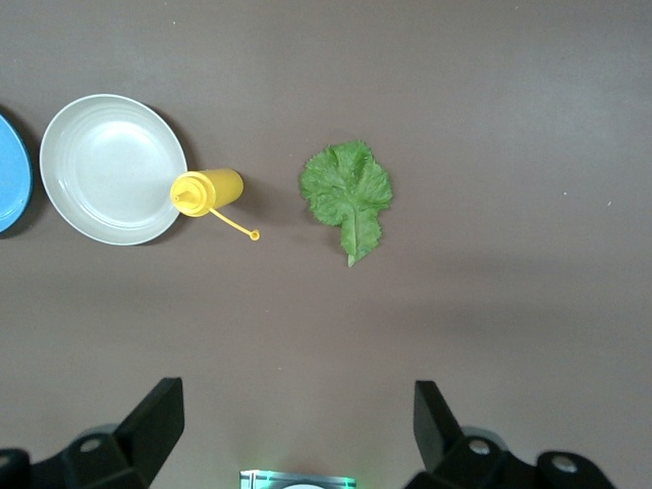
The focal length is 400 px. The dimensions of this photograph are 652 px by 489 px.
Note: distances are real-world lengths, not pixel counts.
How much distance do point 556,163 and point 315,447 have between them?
56.7cm

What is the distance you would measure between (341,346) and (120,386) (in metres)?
0.362

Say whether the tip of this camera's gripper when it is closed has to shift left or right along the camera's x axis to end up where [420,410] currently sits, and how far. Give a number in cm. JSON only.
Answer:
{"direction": "right", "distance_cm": 4.3}

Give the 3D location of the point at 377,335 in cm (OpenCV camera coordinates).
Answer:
(7.4, 13.6, 59.7)

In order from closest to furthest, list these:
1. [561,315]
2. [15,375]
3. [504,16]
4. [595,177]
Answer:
[504,16], [595,177], [561,315], [15,375]

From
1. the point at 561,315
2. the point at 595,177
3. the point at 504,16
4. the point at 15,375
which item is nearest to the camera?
the point at 504,16

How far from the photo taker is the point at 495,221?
1.813 ft

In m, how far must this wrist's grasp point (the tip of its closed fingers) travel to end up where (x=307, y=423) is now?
0.525

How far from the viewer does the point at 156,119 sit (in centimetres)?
51.1

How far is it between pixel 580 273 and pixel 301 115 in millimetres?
457

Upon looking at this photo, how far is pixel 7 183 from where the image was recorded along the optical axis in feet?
1.763

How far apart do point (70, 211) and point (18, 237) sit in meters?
0.106

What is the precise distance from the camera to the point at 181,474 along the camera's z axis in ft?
2.183

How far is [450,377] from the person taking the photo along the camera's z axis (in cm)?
61.1

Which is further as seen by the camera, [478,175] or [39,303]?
[39,303]

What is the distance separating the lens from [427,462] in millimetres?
127

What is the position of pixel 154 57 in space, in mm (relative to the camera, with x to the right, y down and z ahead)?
(-228, -247, 512)

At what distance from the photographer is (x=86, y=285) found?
0.588 metres

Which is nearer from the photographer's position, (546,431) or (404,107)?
(404,107)

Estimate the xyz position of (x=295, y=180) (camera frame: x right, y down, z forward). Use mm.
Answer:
(-45, -90, 546)

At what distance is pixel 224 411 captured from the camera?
2.081 ft

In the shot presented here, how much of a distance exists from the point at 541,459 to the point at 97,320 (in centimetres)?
65.1

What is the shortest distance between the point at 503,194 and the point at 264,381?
1.486 ft

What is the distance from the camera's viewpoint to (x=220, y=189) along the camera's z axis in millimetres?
437

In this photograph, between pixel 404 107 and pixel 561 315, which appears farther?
pixel 561 315

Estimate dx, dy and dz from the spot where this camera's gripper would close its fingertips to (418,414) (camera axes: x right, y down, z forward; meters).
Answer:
(0.043, 0.000, -0.024)

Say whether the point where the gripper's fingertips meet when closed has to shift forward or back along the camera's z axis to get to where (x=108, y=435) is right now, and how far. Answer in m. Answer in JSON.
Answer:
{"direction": "back", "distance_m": 0.053}
